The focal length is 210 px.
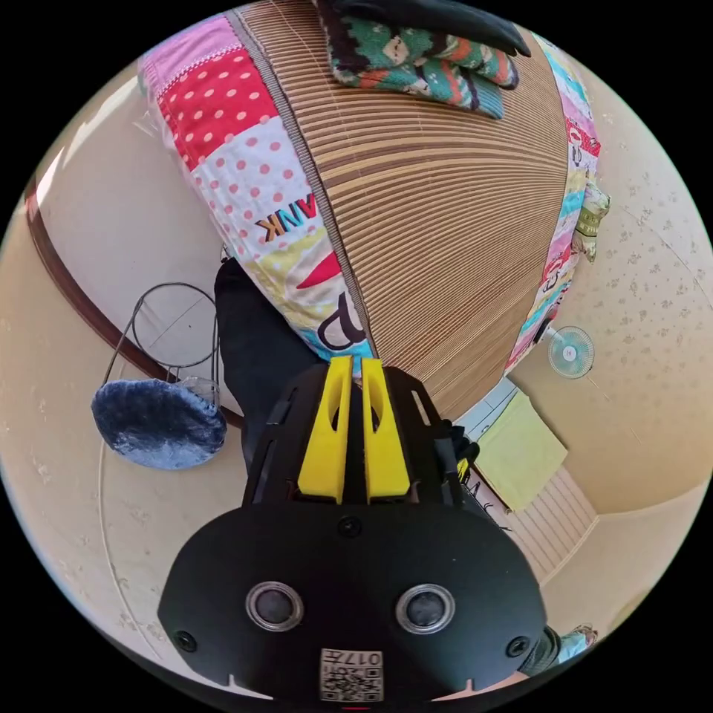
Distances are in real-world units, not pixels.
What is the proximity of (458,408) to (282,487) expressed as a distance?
1.136 m

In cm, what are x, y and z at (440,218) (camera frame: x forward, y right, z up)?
(25.6, 12.0, 21.5)

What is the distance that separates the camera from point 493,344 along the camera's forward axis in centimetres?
73.0

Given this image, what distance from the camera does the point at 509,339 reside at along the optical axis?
32.40 inches

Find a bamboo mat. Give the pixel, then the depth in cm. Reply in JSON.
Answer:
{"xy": [445, 223], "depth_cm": 26.6}

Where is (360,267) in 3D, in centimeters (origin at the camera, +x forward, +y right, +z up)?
(24.8, 0.2, 12.1)

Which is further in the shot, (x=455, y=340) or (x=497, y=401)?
(x=497, y=401)

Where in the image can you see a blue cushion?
[156, 423]

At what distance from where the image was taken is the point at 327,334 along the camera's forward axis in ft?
1.014

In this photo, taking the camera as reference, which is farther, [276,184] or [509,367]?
[509,367]

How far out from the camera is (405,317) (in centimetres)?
36.3

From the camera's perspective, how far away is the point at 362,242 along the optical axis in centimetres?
22.6

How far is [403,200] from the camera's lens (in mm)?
212

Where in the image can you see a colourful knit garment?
(423,63)

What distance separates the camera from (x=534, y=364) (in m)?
1.406

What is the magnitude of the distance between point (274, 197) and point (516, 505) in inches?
91.61

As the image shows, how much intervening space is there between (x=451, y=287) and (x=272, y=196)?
0.353 m

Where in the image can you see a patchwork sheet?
(245,171)

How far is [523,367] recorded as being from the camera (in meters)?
1.545

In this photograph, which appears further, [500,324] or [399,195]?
[500,324]

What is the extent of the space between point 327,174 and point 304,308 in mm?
167

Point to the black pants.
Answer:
(256,349)
